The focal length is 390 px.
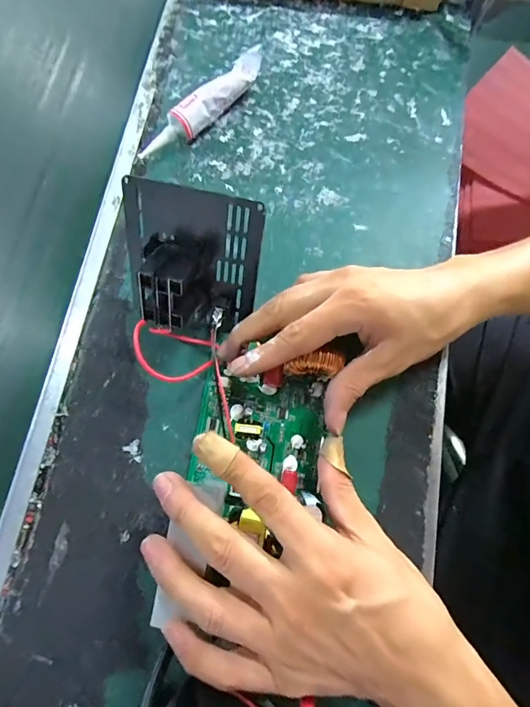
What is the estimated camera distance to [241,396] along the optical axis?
10.68 inches

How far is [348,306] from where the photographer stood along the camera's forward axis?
22.0 centimetres

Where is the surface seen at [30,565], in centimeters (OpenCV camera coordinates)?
(-15.4, 14.0, 25.4)

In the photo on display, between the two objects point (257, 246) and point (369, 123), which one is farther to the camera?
point (369, 123)

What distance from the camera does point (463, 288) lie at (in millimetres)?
232

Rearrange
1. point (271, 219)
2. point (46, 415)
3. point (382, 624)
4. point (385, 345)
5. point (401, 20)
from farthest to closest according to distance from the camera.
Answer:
point (401, 20), point (271, 219), point (46, 415), point (385, 345), point (382, 624)

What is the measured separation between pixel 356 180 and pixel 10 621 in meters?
0.40

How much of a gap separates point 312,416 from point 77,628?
20.2 centimetres

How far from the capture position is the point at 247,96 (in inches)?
13.38

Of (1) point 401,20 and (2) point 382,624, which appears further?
(1) point 401,20

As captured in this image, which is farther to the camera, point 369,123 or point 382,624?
point 369,123

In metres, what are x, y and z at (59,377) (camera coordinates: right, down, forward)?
(-0.153, 0.018, 0.287)

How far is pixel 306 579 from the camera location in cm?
18.0

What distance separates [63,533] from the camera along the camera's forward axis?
25.8cm

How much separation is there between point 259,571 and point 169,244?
19.6 cm

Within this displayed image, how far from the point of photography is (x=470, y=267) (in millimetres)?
244

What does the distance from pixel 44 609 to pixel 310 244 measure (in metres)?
0.31

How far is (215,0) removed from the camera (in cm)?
37.6

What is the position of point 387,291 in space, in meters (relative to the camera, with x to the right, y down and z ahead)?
(0.072, -0.037, 0.227)

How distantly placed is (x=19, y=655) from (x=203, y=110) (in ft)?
1.34

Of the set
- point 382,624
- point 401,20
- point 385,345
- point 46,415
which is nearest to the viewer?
point 382,624

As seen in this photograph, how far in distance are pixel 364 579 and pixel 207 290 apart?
0.627 feet

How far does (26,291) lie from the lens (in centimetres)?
97.9
